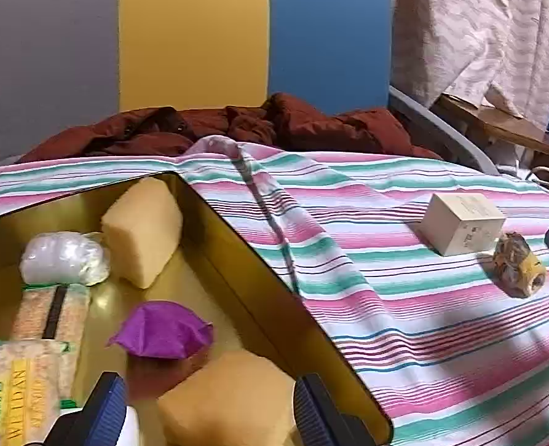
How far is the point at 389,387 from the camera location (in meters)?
0.234

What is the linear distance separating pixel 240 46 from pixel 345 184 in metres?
0.625

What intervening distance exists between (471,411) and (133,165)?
434 millimetres

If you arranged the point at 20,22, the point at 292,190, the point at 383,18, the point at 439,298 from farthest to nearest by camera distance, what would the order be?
the point at 383,18, the point at 20,22, the point at 292,190, the point at 439,298

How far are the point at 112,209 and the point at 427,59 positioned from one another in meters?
1.078

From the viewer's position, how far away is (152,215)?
0.269m

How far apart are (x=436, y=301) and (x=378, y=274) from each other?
6.2 cm

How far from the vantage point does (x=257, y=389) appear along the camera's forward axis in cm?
18.1

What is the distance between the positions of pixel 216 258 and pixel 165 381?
0.109 m

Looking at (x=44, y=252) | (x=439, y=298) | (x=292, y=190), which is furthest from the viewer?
(x=292, y=190)

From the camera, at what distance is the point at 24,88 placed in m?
0.800

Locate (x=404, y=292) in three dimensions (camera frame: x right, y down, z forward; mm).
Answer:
(121, 59, 329)

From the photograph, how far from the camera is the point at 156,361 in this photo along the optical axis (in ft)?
0.737

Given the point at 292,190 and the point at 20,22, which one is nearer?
the point at 292,190

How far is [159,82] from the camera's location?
890mm

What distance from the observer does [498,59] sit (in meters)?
1.078

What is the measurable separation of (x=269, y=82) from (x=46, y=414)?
0.950m

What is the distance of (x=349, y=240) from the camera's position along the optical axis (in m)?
0.376

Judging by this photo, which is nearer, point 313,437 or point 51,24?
point 313,437

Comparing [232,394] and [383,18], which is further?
[383,18]

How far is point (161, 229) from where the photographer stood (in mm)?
277

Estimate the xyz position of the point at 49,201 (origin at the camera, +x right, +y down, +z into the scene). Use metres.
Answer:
(-0.183, -0.023, 0.272)

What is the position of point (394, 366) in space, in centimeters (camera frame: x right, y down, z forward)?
(9.1, 9.9, 25.1)
